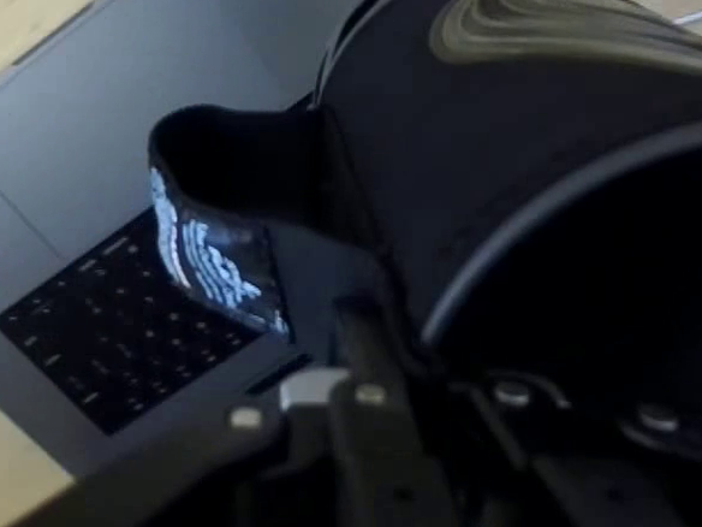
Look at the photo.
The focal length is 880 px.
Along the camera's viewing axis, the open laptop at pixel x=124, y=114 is 46.8 centimeters out.
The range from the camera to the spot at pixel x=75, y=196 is 48.1 centimeters.
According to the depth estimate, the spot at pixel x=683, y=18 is 52.9 centimeters from the camera.
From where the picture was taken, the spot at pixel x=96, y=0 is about 44.1 centimeters away.
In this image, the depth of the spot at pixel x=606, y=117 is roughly 15.2 centimeters.
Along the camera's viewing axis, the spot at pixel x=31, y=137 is 46.2 centimeters out.
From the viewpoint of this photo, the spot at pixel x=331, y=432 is 12.0 centimeters away.
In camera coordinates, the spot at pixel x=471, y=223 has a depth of 15.3 centimeters.
